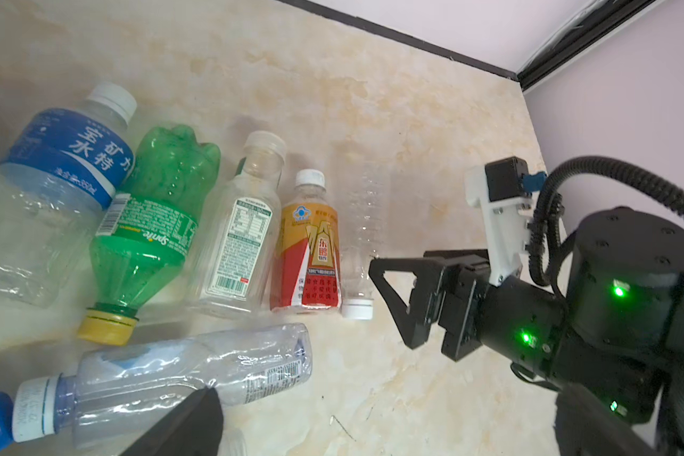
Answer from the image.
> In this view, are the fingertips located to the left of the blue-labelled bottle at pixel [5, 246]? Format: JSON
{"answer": false}
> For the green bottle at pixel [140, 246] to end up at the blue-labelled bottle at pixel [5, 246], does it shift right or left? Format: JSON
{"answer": "left"}
